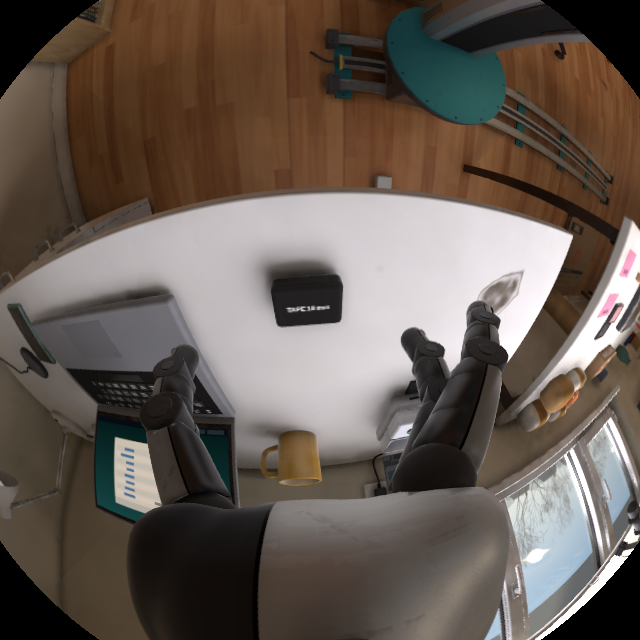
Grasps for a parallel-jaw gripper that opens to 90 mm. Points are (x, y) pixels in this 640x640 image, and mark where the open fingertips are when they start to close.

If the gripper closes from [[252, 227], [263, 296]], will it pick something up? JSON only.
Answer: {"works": false, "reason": "slips"}

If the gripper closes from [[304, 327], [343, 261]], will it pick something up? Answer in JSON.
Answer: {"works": true}

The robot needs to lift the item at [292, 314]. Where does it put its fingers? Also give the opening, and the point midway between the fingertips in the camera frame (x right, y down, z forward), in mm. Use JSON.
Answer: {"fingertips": [[301, 253], [312, 330]], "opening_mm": 84, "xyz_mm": [-11, -21, 207]}

